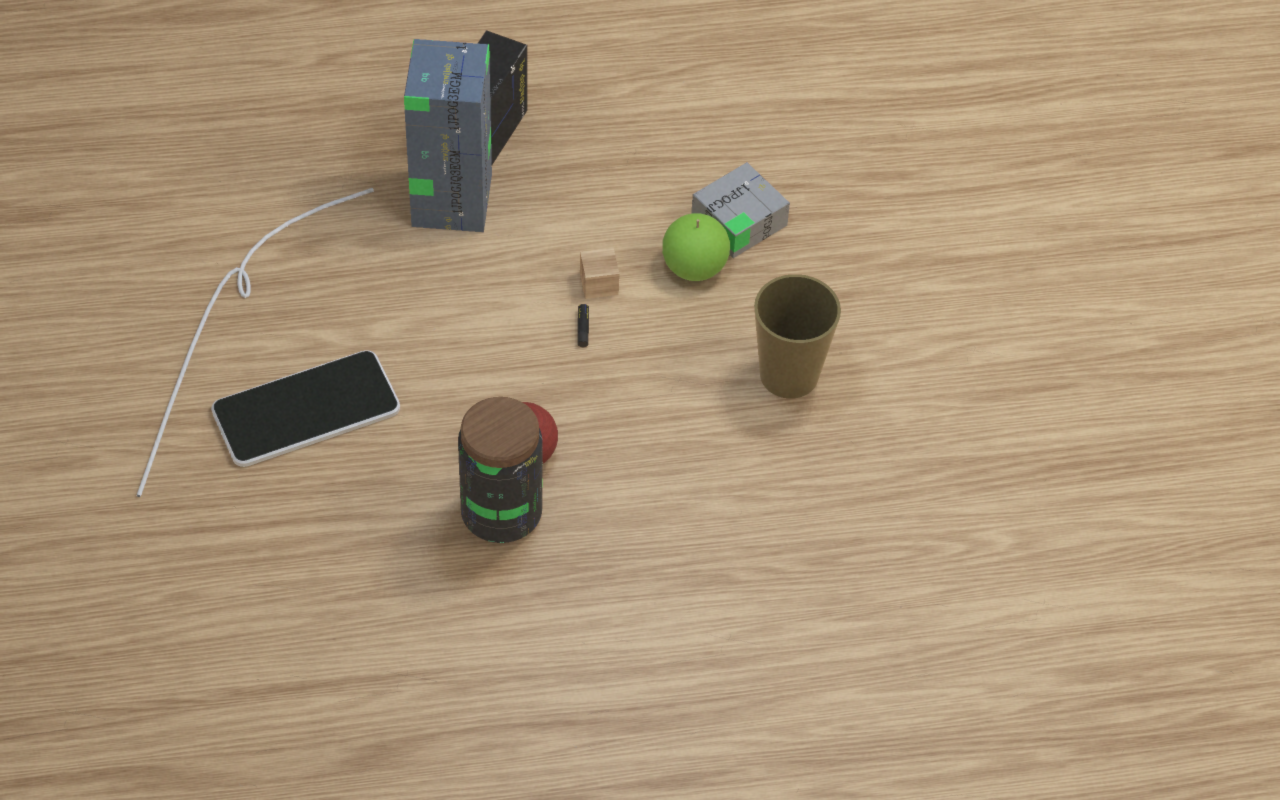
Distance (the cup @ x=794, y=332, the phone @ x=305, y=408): 1.5 feet
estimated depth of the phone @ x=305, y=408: 8.1 feet
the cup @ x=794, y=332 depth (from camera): 8.2 feet
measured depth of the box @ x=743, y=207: 8.5 feet
